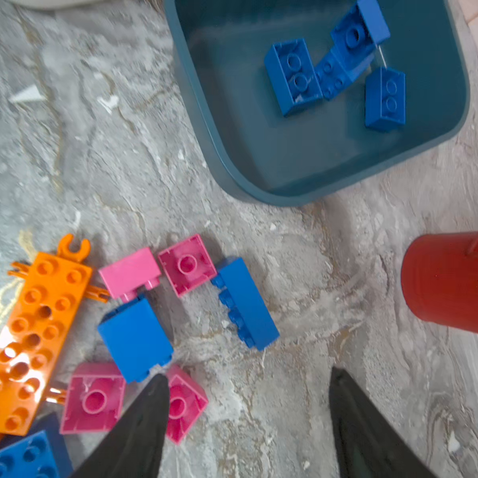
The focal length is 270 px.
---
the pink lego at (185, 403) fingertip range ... 11 centimetres
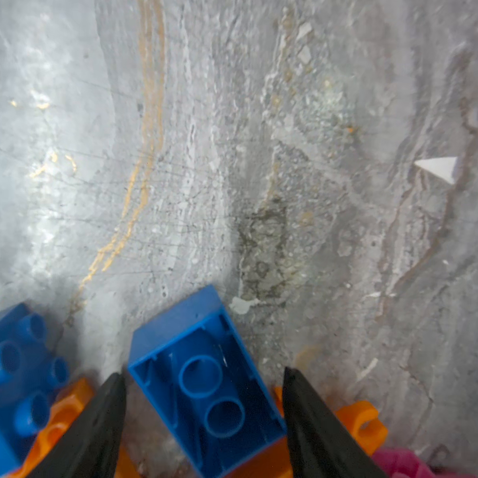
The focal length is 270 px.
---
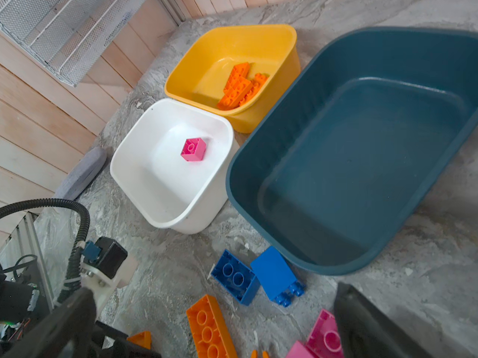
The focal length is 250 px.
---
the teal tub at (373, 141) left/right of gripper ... Right
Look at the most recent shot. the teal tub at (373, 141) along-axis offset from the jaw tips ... 19 centimetres
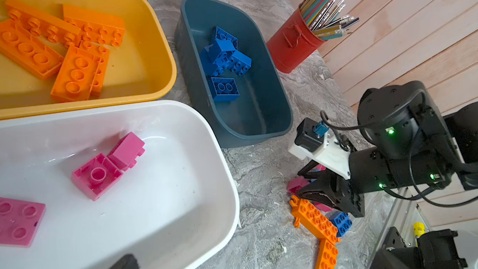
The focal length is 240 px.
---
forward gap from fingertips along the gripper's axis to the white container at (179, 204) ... 16 centimetres
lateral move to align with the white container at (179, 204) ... 9 centimetres left
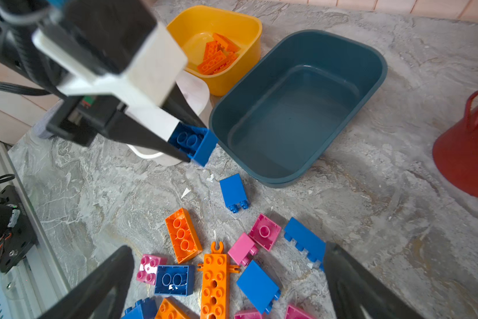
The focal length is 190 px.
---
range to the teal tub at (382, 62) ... 26 centimetres
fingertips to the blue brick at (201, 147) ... 10 centimetres
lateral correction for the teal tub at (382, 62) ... 21 centimetres right
